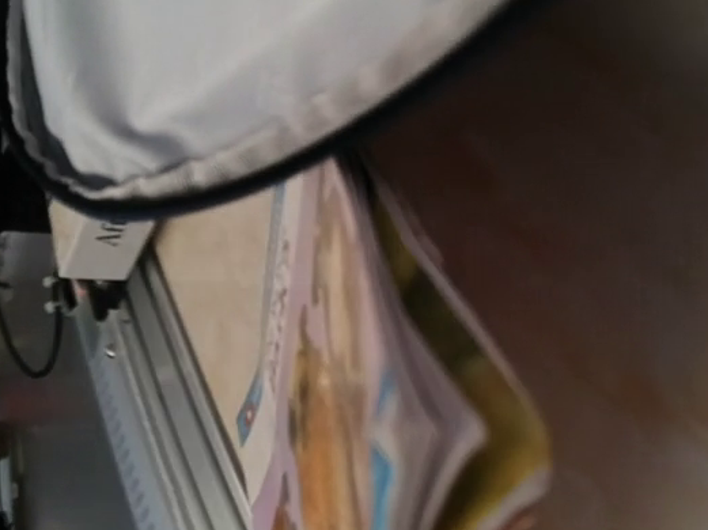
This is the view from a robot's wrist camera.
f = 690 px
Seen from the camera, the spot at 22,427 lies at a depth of 66 cm.
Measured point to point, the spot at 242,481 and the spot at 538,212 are 20 cm apart.
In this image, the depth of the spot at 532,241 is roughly 20 cm.
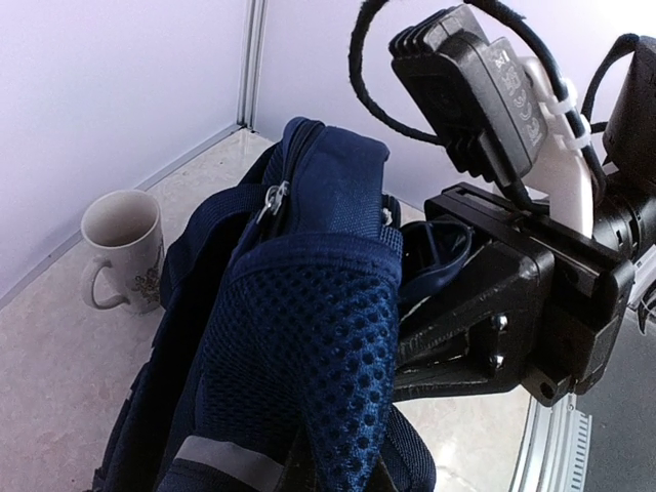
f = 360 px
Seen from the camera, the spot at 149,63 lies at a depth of 48 cm.
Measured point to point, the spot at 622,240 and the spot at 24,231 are 64 cm apart.
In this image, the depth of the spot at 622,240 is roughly 13 cm.
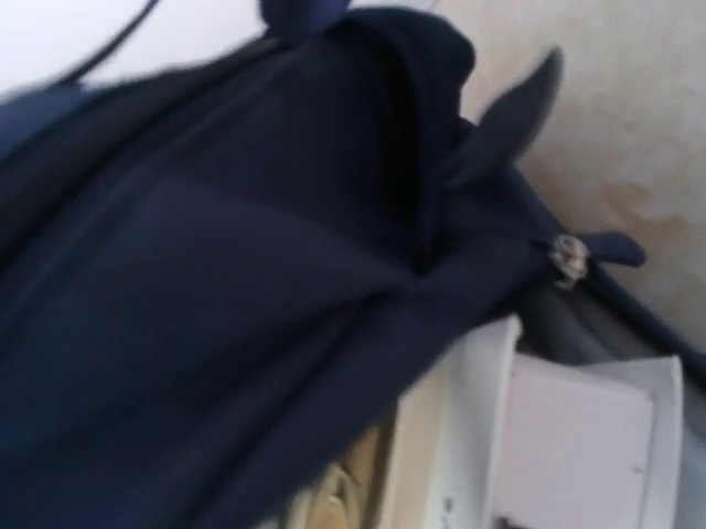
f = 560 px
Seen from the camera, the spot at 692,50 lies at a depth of 19 cm.
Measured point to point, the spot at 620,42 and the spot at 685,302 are 12 cm apart.
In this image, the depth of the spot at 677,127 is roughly 19 cm.
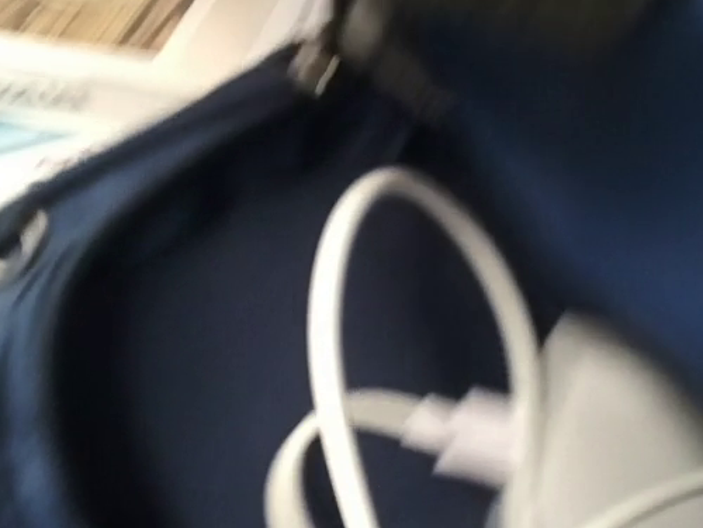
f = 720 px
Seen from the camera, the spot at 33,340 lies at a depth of 11 cm.
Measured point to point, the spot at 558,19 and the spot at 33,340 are 9 cm apart.
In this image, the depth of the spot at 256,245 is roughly 14 cm.
